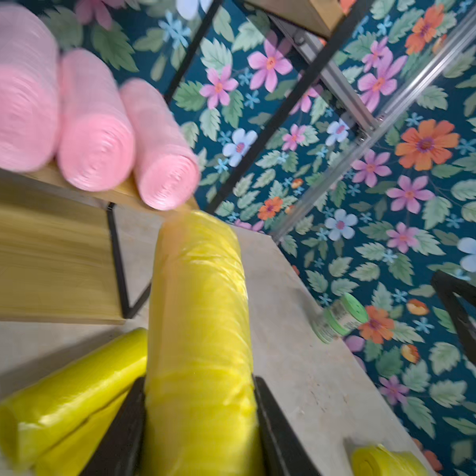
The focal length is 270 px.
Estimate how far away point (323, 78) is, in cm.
54.2
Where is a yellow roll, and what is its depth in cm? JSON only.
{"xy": [39, 413], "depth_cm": 19.2}
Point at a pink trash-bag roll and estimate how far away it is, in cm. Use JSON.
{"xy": [95, 154], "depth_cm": 16.2}
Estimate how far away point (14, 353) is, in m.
0.251
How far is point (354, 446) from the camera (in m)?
0.444
